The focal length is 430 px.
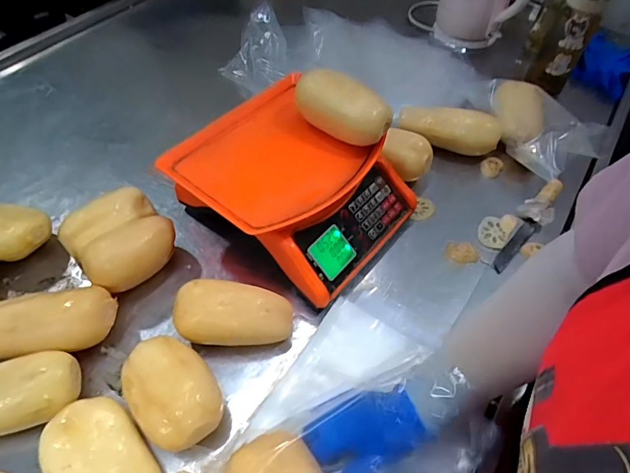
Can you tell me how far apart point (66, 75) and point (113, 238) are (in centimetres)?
51.5

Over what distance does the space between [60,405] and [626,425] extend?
0.496 metres

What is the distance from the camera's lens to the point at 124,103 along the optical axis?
0.843m

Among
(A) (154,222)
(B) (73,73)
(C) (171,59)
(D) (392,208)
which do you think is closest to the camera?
(A) (154,222)

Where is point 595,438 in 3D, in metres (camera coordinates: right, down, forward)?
(0.155, 0.112, 0.239)

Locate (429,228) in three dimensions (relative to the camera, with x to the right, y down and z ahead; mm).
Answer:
(177, -12, 670)

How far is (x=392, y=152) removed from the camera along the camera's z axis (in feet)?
2.174

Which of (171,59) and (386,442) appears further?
(171,59)

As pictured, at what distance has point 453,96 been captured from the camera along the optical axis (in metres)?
0.856

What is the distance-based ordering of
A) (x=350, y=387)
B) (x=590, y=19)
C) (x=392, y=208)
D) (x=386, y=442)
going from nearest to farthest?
(x=386, y=442) < (x=350, y=387) < (x=392, y=208) < (x=590, y=19)

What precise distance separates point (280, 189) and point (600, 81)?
783 millimetres

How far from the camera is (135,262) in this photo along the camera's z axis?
1.801 feet

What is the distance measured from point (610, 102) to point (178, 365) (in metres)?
0.980

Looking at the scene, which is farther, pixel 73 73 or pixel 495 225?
pixel 73 73

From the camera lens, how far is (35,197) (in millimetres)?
704

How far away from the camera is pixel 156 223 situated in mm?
568

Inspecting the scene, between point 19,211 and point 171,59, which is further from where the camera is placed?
point 171,59

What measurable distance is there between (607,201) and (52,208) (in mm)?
726

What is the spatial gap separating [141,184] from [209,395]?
1.290 ft

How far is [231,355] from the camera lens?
541 mm

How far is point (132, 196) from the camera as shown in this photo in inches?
24.69

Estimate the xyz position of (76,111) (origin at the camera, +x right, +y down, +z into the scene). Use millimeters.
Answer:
(-454, -238, 824)

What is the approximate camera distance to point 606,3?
749 mm
